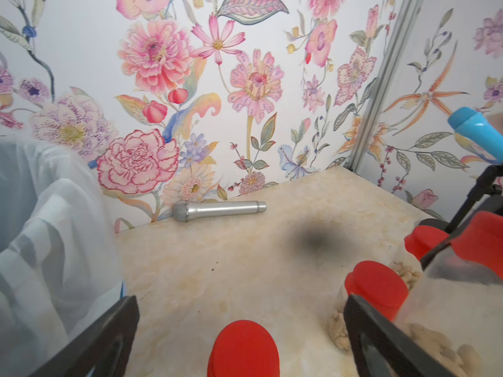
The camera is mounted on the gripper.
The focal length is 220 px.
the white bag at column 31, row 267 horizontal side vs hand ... left
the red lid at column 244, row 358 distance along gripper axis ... 5.0 centimetres
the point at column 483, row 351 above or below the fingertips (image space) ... below
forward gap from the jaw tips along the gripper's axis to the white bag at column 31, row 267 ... 2.6 centimetres
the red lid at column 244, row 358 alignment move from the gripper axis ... right: 0.2 centimetres, down: 14.0 centimetres
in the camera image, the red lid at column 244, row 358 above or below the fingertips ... below
